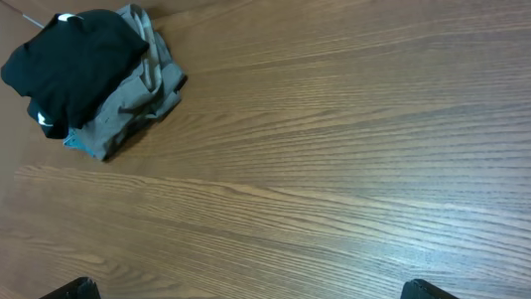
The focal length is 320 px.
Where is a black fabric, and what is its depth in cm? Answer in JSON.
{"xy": [66, 70], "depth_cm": 54.0}
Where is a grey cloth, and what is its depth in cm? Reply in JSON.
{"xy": [145, 97], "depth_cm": 56.0}
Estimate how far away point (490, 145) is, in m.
0.35
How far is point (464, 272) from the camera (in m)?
0.33
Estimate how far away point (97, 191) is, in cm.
65.7
